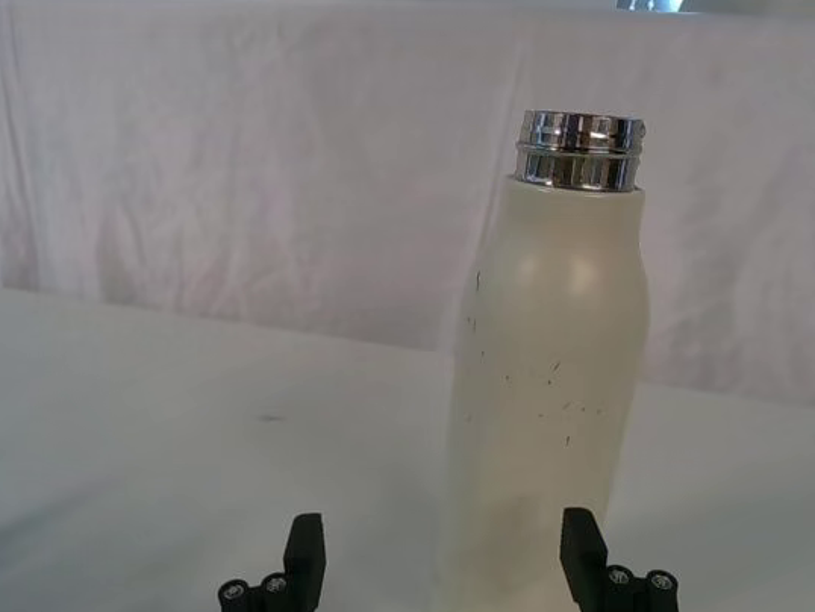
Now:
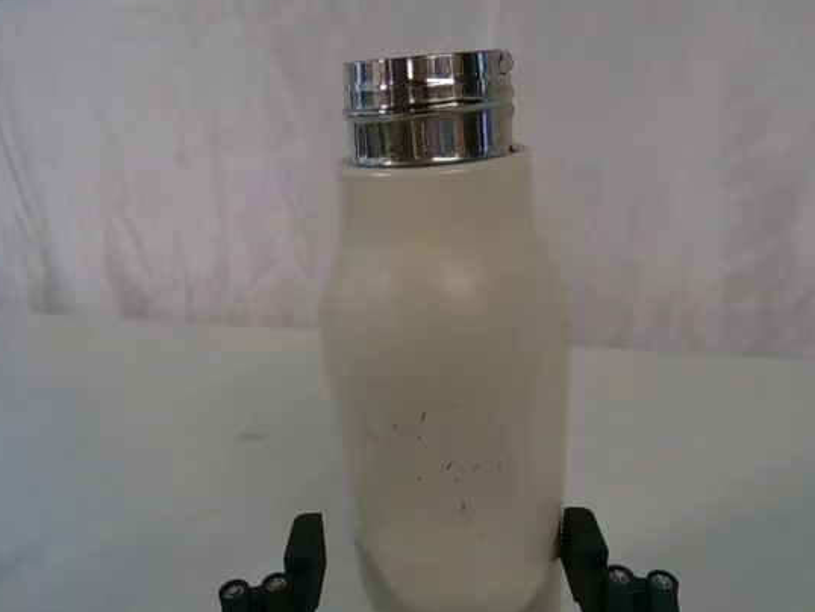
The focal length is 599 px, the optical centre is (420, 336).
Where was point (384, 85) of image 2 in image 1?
[558, 131]
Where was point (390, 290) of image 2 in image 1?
[540, 272]
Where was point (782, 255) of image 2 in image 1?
[724, 310]
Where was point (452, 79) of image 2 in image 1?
[607, 135]
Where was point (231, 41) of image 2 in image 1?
[268, 63]
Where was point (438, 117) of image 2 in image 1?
[593, 158]
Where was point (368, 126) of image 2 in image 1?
[541, 156]
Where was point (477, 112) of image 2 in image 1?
[620, 160]
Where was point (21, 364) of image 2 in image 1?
[9, 337]
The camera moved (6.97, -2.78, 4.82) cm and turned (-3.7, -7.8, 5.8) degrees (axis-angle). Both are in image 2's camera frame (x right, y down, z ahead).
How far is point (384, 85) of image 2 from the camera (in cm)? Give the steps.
Same point in image 1: (558, 131)
Lens distortion: small
Without the rotation = (558, 131) rotated by (3.7, 7.8, -5.8) degrees = (627, 59)
Shift in x = 627 - 384 = 243 px
Pixels from centre = 627 - 420 = 207 px
Depth = (focal length · move right - pixels from centre · move ahead) / shift = (599 · 6.97 - 207 · 4.82) / 243 = (4175.03 - 997.74) / 243 = 3177.29 / 243 = 13.1 cm
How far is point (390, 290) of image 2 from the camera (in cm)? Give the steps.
Same point in image 1: (540, 272)
Lens distortion: small
Without the rotation = (540, 272) rotated by (3.7, 7.8, -5.8) degrees = (620, 213)
Shift in x = 620 - 390 = 230 px
Pixels from centre = 620 - 420 = 200 px
Depth = (focal length · move right - pixels from centre · move ahead) / shift = (599 · 6.97 - 200 · 4.82) / 230 = (4175.03 - 964) / 230 = 3211.03 / 230 = 14.0 cm
